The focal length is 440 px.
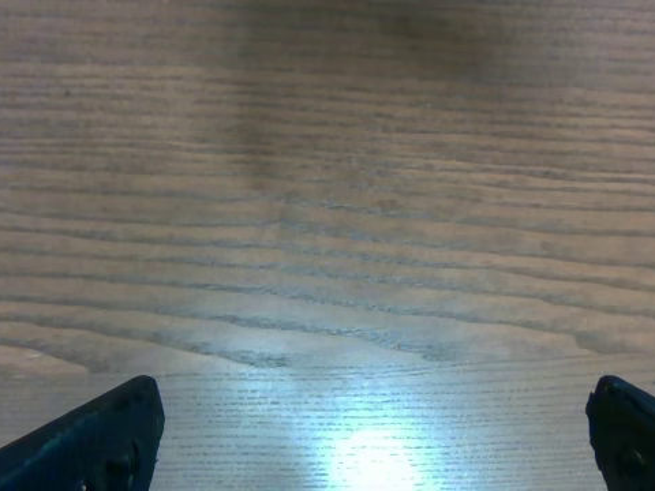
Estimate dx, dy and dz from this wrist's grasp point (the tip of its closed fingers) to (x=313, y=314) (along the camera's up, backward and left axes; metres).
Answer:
(0.000, -0.122, 0.015)

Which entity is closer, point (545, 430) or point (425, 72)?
point (425, 72)

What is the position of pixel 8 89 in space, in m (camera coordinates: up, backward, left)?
(0.068, -0.206, 0.138)

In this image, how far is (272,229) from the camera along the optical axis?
0.212 metres

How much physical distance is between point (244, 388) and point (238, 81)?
14.5cm

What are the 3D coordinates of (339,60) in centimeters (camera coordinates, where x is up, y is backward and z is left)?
(8.4, -20.2, -0.6)

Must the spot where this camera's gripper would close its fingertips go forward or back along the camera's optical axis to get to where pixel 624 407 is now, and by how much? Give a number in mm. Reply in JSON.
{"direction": "back", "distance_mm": 19}

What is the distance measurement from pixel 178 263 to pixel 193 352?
0.143 feet

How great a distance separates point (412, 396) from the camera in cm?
22.1

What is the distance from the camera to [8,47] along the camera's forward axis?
0.669ft

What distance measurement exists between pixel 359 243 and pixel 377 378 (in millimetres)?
69

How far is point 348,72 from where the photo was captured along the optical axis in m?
0.202

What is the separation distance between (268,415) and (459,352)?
0.100m

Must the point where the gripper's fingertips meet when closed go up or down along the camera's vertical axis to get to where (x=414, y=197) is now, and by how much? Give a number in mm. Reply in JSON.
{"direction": "up", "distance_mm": 57}

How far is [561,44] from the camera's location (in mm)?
198

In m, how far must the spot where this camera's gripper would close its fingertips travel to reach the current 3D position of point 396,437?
0.147

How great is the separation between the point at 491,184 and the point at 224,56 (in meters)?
0.137

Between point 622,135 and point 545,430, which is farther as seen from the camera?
point 545,430

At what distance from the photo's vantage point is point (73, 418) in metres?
0.081

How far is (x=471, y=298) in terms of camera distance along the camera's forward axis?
0.214 meters

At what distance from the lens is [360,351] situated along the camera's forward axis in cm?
21.9

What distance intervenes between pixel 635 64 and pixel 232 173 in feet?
0.654

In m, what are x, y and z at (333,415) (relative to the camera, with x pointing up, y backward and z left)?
(-0.086, -0.223, -0.004)

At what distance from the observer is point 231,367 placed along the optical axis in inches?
8.69
